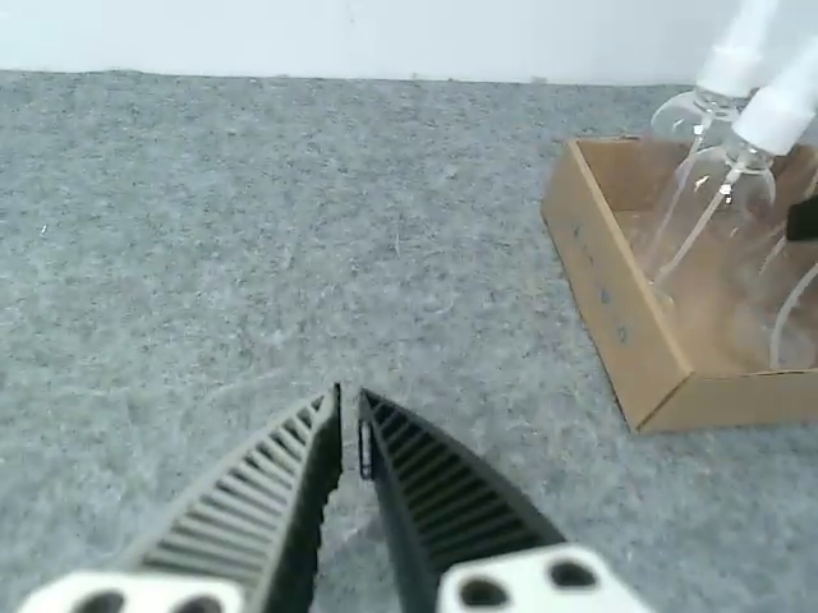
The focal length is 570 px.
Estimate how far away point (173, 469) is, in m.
0.224
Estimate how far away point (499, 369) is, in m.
0.264
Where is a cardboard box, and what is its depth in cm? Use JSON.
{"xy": [678, 382], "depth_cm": 22.5}
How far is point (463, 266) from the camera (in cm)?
30.7
